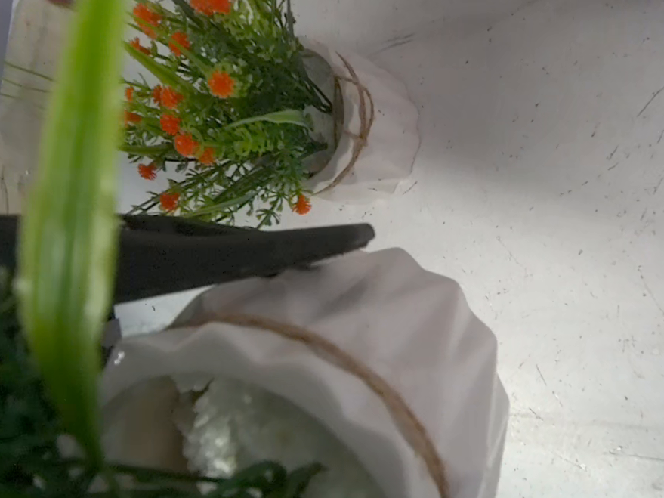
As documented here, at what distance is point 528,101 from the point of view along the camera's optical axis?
297 millimetres

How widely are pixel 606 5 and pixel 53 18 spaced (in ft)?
1.61

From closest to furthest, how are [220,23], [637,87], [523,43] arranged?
[220,23] → [637,87] → [523,43]

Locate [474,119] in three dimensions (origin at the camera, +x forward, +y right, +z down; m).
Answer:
(0.318, 0.094, -0.078)

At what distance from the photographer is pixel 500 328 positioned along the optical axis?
1.033 feet

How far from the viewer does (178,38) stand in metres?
0.21

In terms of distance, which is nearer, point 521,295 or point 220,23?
point 220,23

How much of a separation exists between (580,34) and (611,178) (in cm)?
8.2

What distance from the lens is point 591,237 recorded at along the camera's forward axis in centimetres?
28.0

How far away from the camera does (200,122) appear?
0.22 metres

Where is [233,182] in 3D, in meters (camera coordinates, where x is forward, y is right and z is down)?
(0.254, -0.043, -0.029)

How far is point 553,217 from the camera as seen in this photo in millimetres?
292

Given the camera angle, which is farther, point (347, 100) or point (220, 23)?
point (347, 100)

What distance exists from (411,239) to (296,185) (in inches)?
4.89

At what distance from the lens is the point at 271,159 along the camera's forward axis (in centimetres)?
24.8

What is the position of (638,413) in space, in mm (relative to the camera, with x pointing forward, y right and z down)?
(269, 180, 90)

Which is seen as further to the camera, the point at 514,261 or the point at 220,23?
the point at 514,261

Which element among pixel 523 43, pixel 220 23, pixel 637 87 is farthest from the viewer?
pixel 523 43

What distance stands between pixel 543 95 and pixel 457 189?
77 mm

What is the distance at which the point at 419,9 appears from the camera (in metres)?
0.34

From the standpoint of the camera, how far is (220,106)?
219mm

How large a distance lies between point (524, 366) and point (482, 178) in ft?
0.38

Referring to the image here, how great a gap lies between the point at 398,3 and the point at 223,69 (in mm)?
190
